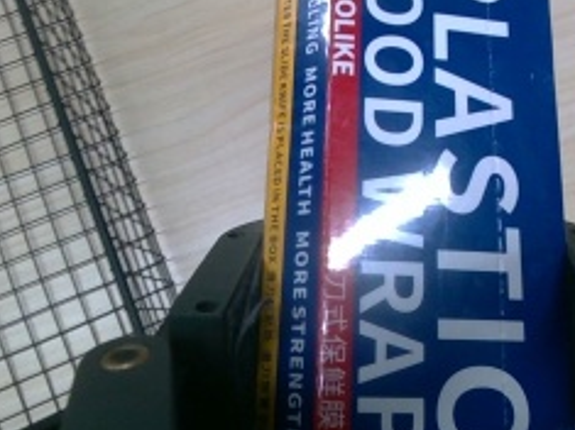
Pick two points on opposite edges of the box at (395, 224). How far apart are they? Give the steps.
Physical size: about 5.0 cm
Endpoints: (265, 224), (561, 224)
Apparent size = 561 - 265 = 296 px
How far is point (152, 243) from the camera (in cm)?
24.2
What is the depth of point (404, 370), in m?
0.08
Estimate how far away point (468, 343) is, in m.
0.08
